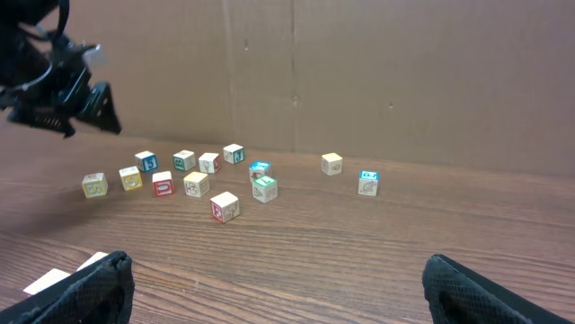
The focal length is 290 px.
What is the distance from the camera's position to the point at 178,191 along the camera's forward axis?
50.6cm

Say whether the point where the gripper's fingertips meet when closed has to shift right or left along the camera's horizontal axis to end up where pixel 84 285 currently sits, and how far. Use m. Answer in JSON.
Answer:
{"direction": "left", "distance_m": 0.050}

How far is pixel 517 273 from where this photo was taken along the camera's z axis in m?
0.325

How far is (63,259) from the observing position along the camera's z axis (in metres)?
0.361

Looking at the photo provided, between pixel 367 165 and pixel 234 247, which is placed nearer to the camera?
pixel 234 247

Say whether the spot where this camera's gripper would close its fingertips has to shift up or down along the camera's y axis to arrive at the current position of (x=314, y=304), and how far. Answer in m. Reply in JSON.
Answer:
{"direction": "down", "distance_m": 0.111}

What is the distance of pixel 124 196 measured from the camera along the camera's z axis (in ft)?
1.622

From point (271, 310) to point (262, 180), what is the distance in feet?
0.703

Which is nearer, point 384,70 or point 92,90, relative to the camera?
point 92,90

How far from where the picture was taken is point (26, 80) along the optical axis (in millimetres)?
330

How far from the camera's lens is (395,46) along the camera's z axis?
50.9 cm

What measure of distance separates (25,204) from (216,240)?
35.2 centimetres

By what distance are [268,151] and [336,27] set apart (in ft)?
0.940

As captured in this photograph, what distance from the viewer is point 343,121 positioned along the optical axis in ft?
1.934

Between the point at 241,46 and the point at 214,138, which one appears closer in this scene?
the point at 241,46

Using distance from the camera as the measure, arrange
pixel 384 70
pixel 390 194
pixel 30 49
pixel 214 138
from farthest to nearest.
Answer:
pixel 214 138
pixel 384 70
pixel 390 194
pixel 30 49

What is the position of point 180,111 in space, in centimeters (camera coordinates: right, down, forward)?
(-25.3, -12.0, 70.3)

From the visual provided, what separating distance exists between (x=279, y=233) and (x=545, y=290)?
0.299 m

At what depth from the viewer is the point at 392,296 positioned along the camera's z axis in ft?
0.990

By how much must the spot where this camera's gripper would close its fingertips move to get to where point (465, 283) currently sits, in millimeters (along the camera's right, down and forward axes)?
(47, -3, -21)

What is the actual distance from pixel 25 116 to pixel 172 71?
0.330 meters

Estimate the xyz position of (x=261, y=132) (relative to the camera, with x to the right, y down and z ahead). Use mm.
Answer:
(-52, -63, 657)

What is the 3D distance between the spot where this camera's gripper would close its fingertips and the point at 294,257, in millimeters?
275

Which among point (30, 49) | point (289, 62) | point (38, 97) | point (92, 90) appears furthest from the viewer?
point (289, 62)

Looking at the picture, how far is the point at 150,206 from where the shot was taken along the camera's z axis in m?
0.467

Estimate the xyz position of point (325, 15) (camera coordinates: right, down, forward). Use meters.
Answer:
(0.073, -0.260, 0.521)

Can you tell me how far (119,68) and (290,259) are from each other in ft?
2.117
